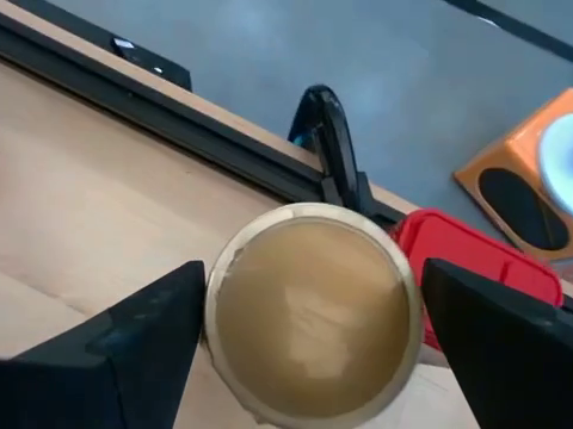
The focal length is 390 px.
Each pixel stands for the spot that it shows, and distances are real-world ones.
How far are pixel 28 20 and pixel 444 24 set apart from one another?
4.945ft

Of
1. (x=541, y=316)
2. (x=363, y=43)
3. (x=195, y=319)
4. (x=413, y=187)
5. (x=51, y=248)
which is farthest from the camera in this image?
(x=363, y=43)

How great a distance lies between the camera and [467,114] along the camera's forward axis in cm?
132.1

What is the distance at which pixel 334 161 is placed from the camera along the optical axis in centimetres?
20.4

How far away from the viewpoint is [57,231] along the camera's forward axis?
203mm

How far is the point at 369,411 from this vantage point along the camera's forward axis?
97 millimetres

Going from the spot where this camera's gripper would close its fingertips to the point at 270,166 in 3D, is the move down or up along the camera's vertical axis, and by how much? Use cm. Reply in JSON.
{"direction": "up", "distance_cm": 4.6}

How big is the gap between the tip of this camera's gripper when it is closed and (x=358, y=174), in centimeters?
10.7

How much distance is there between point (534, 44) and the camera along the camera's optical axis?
145.5 cm

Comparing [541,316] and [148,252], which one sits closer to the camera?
[541,316]

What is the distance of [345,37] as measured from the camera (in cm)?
132.4

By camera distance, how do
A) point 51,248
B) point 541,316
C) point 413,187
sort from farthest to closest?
point 413,187
point 51,248
point 541,316

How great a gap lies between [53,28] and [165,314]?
218mm

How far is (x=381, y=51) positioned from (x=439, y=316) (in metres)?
1.393

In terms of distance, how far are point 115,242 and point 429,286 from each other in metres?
0.164

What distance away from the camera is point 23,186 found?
0.675 ft

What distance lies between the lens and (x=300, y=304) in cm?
10.1

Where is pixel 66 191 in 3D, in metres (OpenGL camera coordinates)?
(-0.120, 0.013, -0.209)

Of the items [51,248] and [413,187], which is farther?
[413,187]

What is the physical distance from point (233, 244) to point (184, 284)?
20mm

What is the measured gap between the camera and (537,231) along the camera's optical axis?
1.060 m

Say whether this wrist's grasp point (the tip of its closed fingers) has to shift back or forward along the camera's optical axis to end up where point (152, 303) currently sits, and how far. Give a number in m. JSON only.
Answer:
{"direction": "back", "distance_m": 0.032}

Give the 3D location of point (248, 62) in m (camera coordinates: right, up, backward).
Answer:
(-0.120, 0.483, -1.235)

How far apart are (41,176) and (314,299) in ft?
0.599

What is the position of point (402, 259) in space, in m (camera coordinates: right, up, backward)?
(0.031, -0.012, -0.106)

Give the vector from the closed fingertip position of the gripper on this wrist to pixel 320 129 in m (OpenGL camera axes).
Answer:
(0.011, 0.065, -0.103)
